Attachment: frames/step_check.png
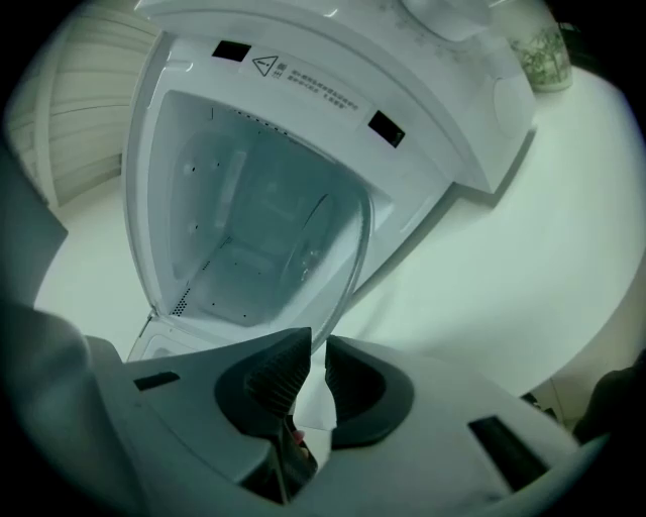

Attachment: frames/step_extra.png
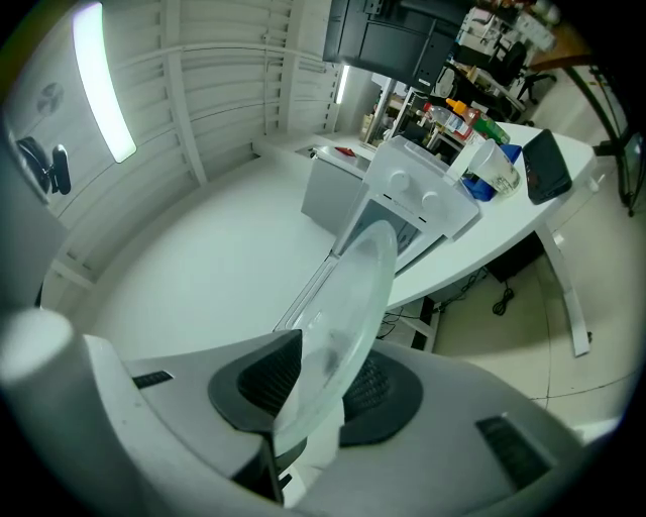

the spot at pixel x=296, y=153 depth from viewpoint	1.509 m
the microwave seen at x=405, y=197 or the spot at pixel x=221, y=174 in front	The microwave seen at x=405, y=197
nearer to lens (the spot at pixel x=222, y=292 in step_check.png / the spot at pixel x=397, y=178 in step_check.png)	The spot at pixel x=397, y=178 in step_check.png
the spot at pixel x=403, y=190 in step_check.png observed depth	0.094 m
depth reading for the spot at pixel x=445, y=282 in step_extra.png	0.265 m
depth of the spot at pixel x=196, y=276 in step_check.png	0.232 m
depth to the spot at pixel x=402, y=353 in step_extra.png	0.069 m
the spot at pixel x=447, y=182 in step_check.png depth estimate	0.091 m
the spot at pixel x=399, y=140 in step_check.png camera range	0.074 m
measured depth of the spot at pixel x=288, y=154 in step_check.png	0.246 m
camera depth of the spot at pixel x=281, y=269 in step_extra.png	1.039 m
